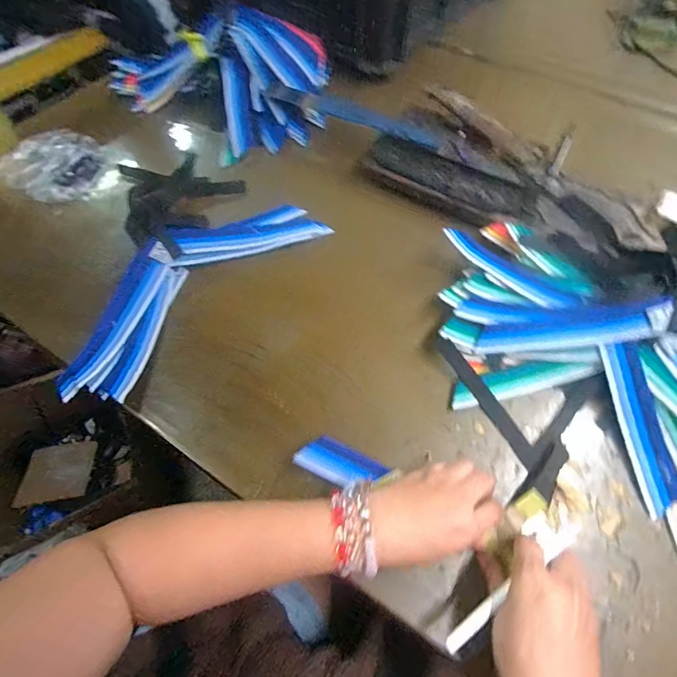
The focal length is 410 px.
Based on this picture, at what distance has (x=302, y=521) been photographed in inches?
13.23

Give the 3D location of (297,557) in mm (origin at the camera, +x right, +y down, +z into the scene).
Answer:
(-32, 176, 325)

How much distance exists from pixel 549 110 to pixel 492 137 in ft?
1.356

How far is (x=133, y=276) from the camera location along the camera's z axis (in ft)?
1.654

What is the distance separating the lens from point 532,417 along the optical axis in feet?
1.414

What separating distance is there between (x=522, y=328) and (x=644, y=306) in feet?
0.386

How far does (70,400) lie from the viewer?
44.1cm

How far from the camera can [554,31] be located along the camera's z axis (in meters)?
0.935

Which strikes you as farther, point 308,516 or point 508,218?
point 508,218

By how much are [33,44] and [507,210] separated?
887 mm

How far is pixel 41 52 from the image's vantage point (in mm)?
775

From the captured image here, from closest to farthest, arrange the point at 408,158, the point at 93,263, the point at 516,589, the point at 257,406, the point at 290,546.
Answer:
the point at 516,589 < the point at 290,546 < the point at 257,406 < the point at 408,158 < the point at 93,263

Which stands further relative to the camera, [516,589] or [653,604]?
[653,604]

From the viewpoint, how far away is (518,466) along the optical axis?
0.407 m

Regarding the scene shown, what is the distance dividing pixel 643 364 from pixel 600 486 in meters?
0.131

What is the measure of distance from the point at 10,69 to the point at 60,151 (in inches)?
9.56

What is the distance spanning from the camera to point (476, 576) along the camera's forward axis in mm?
359

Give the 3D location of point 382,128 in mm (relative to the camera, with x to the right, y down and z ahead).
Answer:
(63, -301, 580)

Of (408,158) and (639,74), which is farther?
(639,74)

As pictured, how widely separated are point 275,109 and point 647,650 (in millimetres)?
809

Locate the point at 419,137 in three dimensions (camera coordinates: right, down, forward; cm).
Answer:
(11.6, -28.8, 58.0)

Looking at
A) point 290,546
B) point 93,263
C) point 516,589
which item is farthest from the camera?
point 93,263

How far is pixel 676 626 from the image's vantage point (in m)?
0.337
